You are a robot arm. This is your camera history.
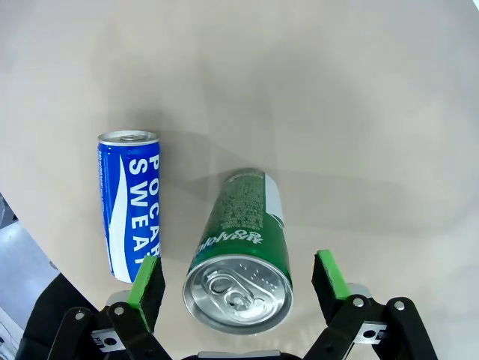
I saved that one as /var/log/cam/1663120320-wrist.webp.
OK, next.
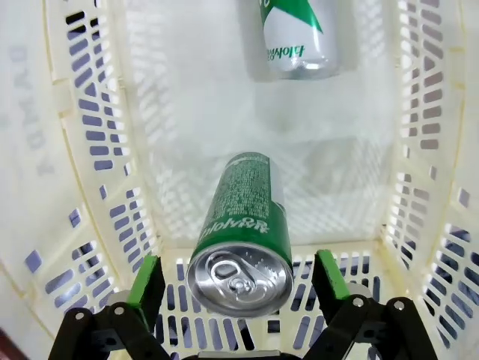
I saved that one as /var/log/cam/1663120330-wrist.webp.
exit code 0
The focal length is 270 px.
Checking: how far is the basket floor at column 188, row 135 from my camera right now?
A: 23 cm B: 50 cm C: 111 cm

A

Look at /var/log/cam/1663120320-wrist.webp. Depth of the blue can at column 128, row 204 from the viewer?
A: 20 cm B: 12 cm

A

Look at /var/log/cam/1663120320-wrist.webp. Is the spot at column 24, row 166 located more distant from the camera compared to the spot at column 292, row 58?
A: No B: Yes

B

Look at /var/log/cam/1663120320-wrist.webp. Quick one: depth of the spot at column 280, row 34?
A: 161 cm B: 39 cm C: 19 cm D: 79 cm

C

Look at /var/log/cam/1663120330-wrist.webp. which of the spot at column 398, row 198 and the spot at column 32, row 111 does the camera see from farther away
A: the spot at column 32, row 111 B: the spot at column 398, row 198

B

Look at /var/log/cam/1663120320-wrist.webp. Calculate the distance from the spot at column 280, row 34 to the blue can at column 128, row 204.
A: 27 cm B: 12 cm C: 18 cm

C

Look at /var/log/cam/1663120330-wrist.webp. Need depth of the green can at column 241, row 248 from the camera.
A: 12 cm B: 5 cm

A

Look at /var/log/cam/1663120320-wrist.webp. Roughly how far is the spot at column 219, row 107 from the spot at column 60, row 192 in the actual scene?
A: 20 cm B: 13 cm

A

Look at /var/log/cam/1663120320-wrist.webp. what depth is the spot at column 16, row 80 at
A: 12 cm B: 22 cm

B

